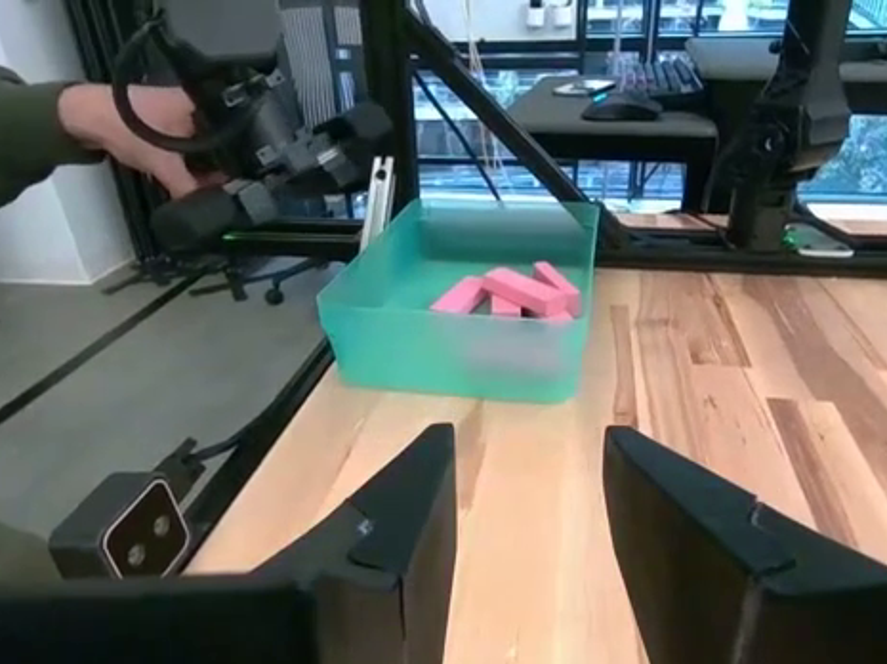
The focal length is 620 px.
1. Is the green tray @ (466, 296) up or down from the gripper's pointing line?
Down.
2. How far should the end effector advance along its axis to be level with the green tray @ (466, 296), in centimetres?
Roughly 42.0 centimetres.
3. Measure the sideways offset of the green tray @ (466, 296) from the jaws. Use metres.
Left 0.030 metres.
